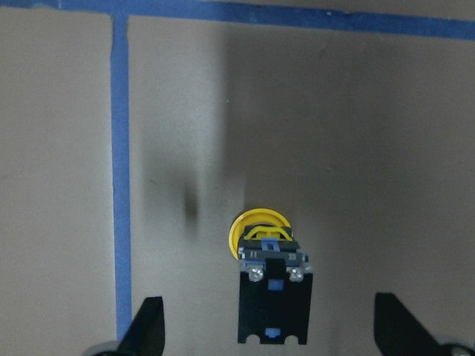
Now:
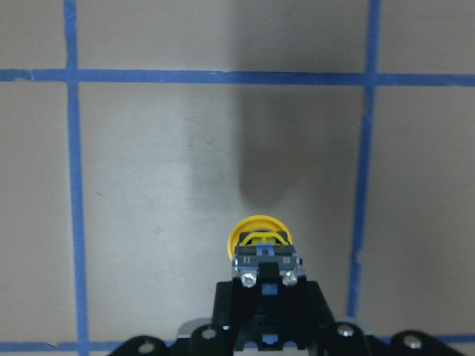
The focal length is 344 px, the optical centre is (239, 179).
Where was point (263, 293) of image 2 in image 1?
moved
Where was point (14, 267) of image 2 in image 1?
[33, 270]
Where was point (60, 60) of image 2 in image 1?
out of view
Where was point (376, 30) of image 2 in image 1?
out of view
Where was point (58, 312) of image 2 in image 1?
[90, 329]
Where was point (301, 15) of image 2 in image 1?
out of view
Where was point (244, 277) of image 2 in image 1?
moved
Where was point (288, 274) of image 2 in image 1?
moved
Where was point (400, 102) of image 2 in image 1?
out of view
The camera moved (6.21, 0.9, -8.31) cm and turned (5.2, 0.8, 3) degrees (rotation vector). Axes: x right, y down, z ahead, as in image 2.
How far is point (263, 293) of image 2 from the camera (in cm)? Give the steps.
Same point in image 1: it moved, so can't triangulate
Depth by eye ≈ 13.4 cm
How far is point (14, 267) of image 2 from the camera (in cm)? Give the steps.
Same point in image 1: (33, 270)
Lens distortion: small
With the camera's turn undone = (33, 270) rotated by (-5.2, -0.8, -3) degrees = (26, 317)
Disparity in y = 317 - 267 = 50 px
Pixels from centre = 317 - 179 = 138 px
Depth = (focal length * move down - pixels from centre * move ahead) / disparity = (344 * 0.9 - 138 * (-8.31)) / 50 = (309.6 - (-1146.78)) / 50 = 1456.38 / 50 = 29.1 cm
